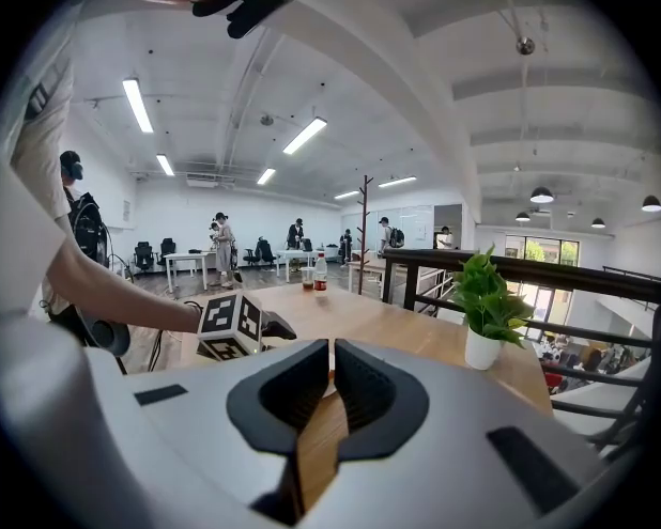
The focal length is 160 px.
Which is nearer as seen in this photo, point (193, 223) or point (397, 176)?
point (193, 223)

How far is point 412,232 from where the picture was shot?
17.036 feet

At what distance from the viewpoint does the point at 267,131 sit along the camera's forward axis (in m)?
2.959

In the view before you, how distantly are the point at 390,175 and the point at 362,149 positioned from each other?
1885 mm

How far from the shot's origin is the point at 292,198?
5.988 m

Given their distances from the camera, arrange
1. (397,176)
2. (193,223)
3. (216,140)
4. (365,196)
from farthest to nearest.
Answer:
(397,176)
(193,223)
(216,140)
(365,196)

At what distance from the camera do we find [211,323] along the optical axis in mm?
177

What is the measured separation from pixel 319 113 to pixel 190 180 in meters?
4.045

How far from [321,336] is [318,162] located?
5393mm

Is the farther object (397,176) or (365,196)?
(397,176)

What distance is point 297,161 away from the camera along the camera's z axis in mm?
4502

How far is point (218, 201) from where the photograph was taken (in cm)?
454.4

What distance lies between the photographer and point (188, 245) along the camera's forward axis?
13.743ft

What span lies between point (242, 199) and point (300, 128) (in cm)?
324.3

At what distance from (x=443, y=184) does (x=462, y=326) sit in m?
5.572

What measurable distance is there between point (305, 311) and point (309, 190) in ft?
21.591

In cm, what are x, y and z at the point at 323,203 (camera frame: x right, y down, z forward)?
(-30.0, -261.8, 664.3)

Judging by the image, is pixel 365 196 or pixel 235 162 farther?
pixel 235 162

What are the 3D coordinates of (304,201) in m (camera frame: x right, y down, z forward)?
(-1.084, -2.604, 6.335)

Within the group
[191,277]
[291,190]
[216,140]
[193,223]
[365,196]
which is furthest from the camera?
[291,190]

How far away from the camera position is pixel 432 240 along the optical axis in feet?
15.459

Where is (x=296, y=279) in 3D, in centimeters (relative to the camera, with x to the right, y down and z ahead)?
(-93.0, 41.6, 439.2)

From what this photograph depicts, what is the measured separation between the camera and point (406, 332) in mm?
486
